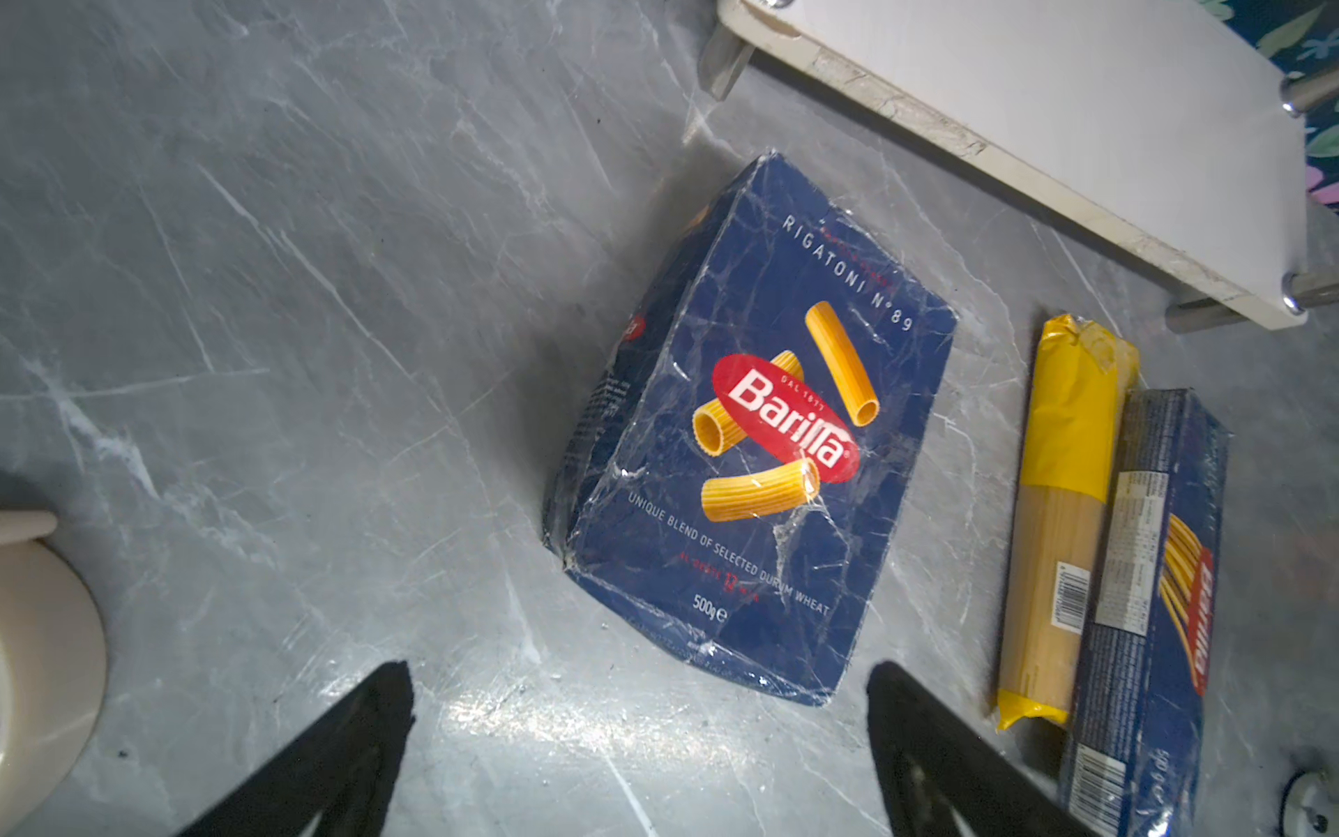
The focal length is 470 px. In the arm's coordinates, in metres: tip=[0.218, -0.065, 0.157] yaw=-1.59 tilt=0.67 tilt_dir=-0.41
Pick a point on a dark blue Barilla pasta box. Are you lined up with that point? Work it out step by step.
Dark blue Barilla pasta box: pixel (727, 492)
Going straight down, the gripper lands at: (550, 576)
Gap right in the image ≈ 0.069 m
Gap up in the image ≈ 0.038 m
Image right, in the arm's axes = (cos(yaw), sin(yaw)) = (cos(-1.59), sin(-1.59)) = (-0.019, -1.000)
Image up, in the arm's axes = (-sin(yaw), cos(yaw)) = (1.000, -0.019)
Move = gap right * image right + gap up * image up = 0.069 * (-0.019, -1.000) + 0.038 * (1.000, -0.019) = (0.037, -0.070) m
Target = tip + move = (0.218, -0.065) + (0.037, -0.070) = (0.255, -0.135) m
Length of the move = sqrt(0.037^2 + (-0.070)^2) = 0.079 m
Lined up (within 0.02 m)? 0.079 >= 0.02, so no
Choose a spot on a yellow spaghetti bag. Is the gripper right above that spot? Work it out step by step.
Yellow spaghetti bag: pixel (1085, 373)
Going straight down, the gripper lands at: (550, 576)
Gap right in the image ≈ 0.362 m
Gap up in the image ≈ 0.116 m
Image right, in the arm's axes = (cos(yaw), sin(yaw)) = (cos(-1.59), sin(-1.59)) = (-0.019, -1.000)
Image up, in the arm's axes = (-sin(yaw), cos(yaw)) = (1.000, -0.019)
Move = gap right * image right + gap up * image up = 0.362 * (-0.019, -1.000) + 0.116 * (1.000, -0.019) = (0.109, -0.364) m
Target = tip + move = (0.218, -0.065) + (0.109, -0.364) = (0.327, -0.429) m
Length of the move = sqrt(0.109^2 + (-0.364)^2) = 0.380 m
Lined up (within 0.02 m)? 0.380 >= 0.02, so no
